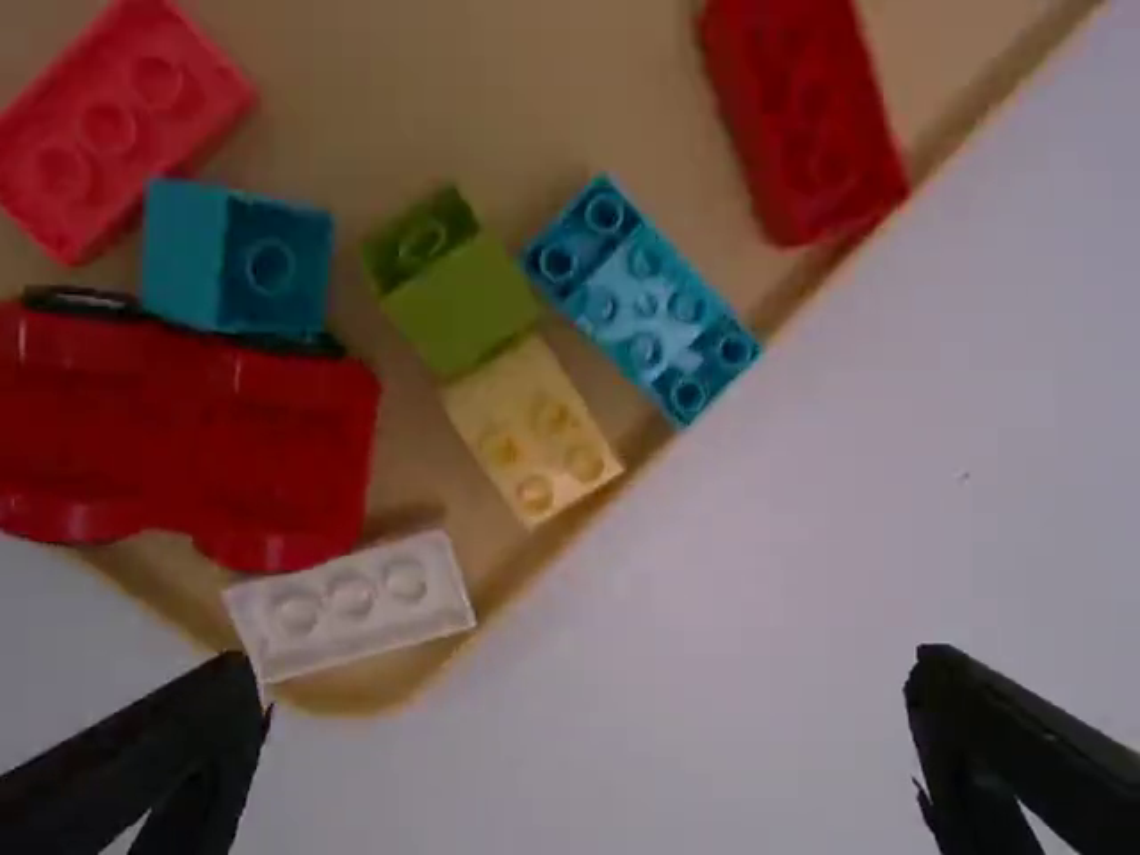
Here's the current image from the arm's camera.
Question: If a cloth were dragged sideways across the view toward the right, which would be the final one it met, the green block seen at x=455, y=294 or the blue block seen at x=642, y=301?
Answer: the blue block

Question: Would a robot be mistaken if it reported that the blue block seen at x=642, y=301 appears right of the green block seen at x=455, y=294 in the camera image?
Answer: no

